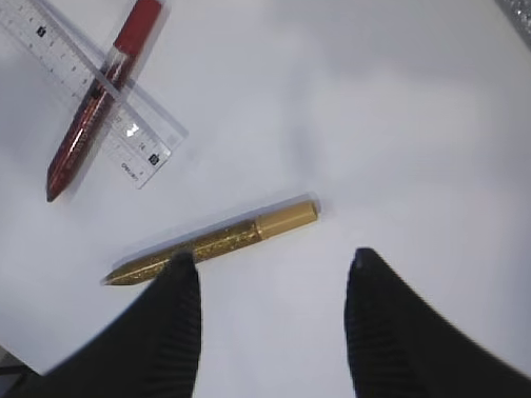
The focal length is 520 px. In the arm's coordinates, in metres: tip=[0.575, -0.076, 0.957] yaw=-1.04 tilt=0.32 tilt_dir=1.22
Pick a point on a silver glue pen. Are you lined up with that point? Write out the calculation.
Silver glue pen: pixel (529, 18)
Where the gripper would land: (326, 148)
Error right in the picture ~ 0.096 m
Error up in the picture ~ 0.067 m
Picture right, in the arm's axes = (cos(yaw), sin(yaw)) = (cos(-1.04), sin(-1.04)) = (0.506, -0.862)
Picture up, in the arm's axes = (-sin(yaw), cos(yaw)) = (0.862, 0.506)
Move = error right * picture right + error up * picture up = 0.096 * (0.506, -0.862) + 0.067 * (0.862, 0.506) = (0.106, -0.049) m
Goal = tip + move = (0.575, -0.076) + (0.106, -0.049) = (0.681, -0.125) m
Distance to move = sqrt(0.106**2 + (-0.049)**2) = 0.117 m
Lined up (within 0.02 m)? 0.117 >= 0.02, so no
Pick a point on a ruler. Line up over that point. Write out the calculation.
Ruler: pixel (140, 136)
Where the gripper would land: (326, 148)
Error right in the picture ~ -0.104 m
Error up in the picture ~ 0.004 m
Picture right, in the arm's axes = (cos(yaw), sin(yaw)) = (cos(-1.04), sin(-1.04)) = (0.506, -0.862)
Picture up, in the arm's axes = (-sin(yaw), cos(yaw)) = (0.862, 0.506)
Move = error right * picture right + error up * picture up = -0.104 * (0.506, -0.862) + 0.004 * (0.862, 0.506) = (-0.049, 0.092) m
Goal = tip + move = (0.575, -0.076) + (-0.049, 0.092) = (0.526, 0.016) m
Distance to move = sqrt((-0.049)**2 + 0.092**2) = 0.104 m
Lined up before moving (within 0.02 m)? 0.104 >= 0.02, so no
